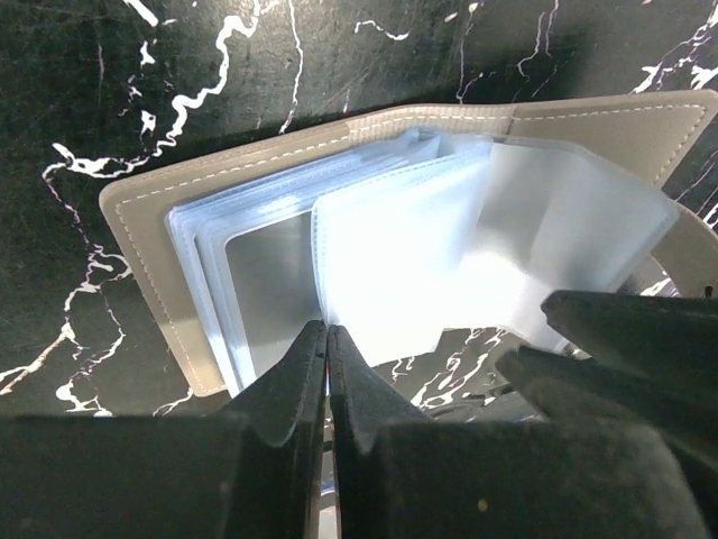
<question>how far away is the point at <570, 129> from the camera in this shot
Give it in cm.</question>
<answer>13.8 cm</answer>
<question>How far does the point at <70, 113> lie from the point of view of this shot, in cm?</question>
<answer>8.9 cm</answer>
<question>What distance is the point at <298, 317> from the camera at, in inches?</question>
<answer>5.7 in</answer>
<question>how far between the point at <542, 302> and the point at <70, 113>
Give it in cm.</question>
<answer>14.1 cm</answer>
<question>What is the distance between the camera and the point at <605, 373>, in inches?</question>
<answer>5.0 in</answer>
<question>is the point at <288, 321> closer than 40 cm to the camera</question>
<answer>yes</answer>
